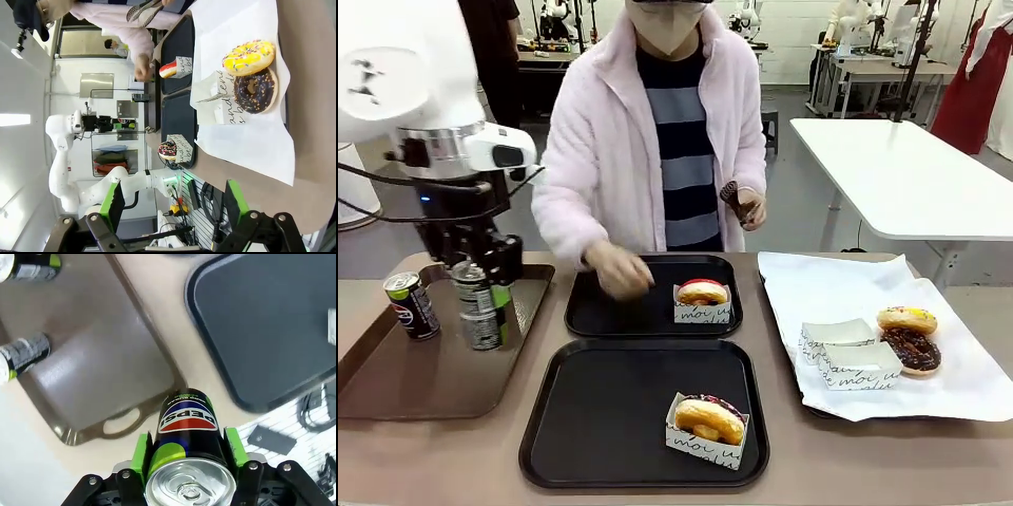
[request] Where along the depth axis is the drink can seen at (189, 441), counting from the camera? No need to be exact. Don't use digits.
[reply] twelve centimetres
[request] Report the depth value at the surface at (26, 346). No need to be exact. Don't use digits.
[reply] thirty centimetres
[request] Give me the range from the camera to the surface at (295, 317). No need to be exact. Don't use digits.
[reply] thirty-two centimetres
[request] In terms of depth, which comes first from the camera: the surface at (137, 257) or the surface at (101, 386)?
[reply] the surface at (137, 257)
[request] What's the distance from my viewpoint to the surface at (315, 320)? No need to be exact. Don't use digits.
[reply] thirty-two centimetres
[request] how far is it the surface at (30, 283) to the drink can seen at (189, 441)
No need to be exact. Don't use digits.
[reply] thirty-four centimetres
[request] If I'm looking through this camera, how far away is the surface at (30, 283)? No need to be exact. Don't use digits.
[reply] twenty-nine centimetres
